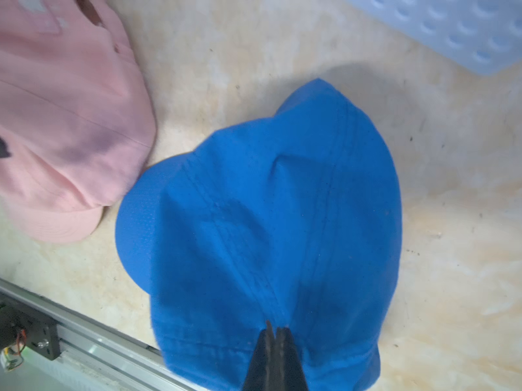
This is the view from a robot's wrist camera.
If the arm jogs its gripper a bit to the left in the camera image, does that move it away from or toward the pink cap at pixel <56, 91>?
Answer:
toward
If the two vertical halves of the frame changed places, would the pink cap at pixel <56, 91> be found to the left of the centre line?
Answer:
no
